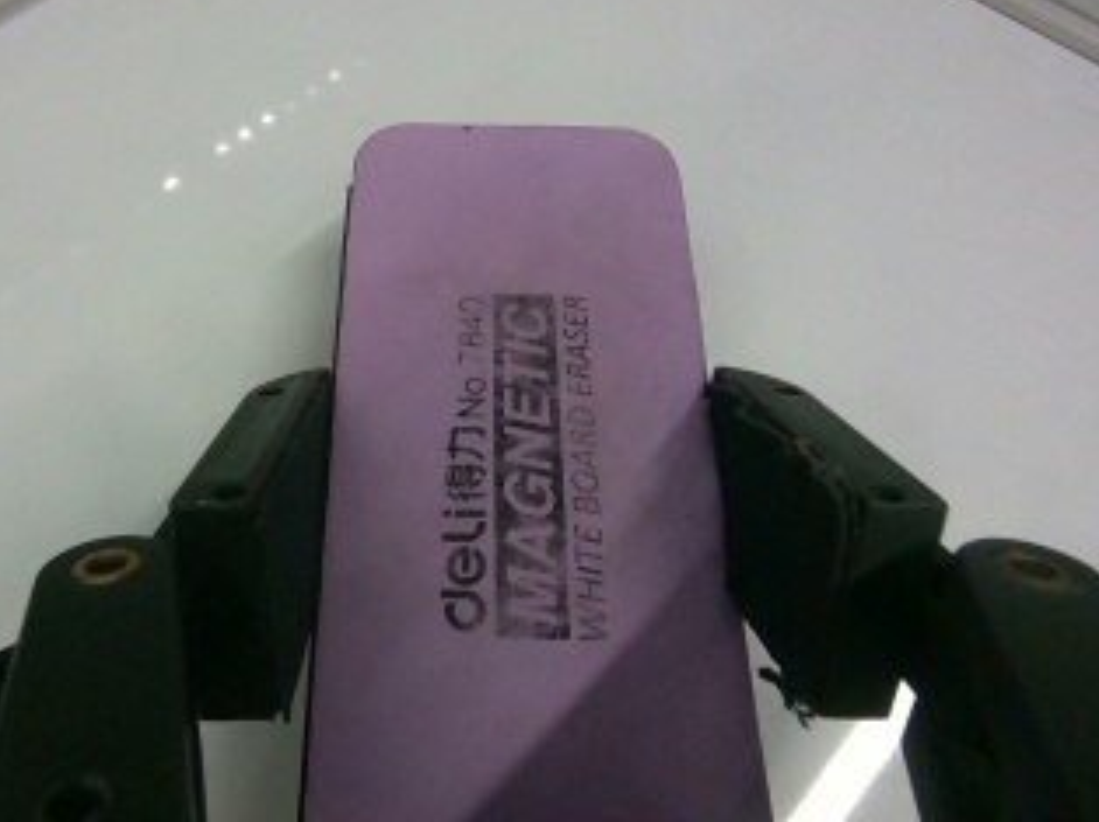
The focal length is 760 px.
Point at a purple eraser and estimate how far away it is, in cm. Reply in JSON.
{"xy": [533, 683], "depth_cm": 7.7}
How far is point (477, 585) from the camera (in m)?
0.081
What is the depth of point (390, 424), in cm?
8.9
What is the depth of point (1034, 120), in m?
0.162
